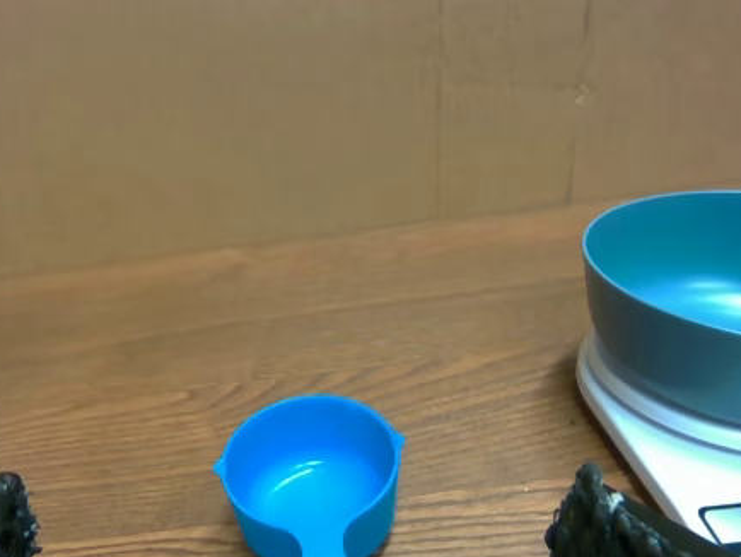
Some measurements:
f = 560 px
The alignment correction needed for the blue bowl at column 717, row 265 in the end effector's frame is 262 millimeters to the right and 56 millimeters down.
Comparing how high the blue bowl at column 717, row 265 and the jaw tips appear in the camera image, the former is higher.
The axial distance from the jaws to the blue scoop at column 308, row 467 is 172 millimeters.
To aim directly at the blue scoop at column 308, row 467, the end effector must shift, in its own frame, down.
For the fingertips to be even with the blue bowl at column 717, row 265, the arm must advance 254 millimeters.
